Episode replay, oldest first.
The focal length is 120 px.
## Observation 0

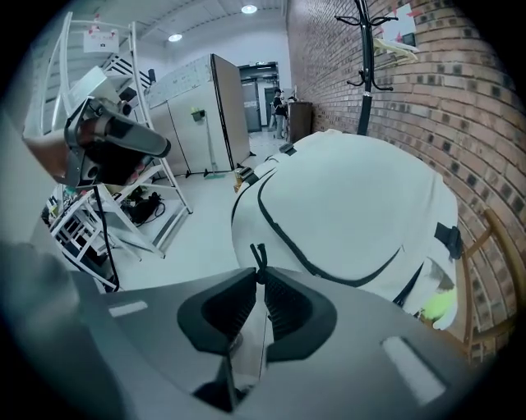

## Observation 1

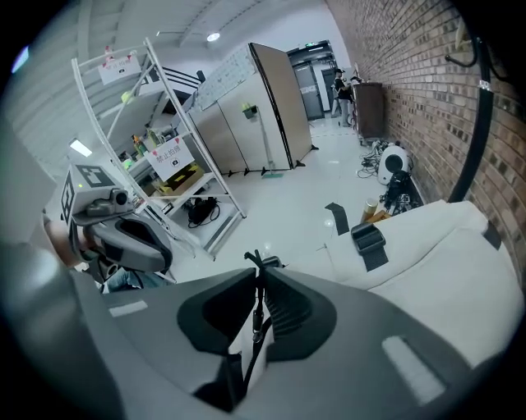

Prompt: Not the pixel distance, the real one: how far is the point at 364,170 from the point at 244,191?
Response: 1713 mm

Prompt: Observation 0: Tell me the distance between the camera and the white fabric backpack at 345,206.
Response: 139 mm

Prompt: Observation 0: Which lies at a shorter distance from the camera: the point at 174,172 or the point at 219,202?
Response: the point at 219,202

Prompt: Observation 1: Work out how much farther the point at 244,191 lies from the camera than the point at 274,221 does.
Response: 681 mm

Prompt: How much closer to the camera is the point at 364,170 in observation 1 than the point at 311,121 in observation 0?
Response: 723 mm

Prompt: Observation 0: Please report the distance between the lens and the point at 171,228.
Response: 1021 mm

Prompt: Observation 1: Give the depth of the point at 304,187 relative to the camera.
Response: 1456 mm

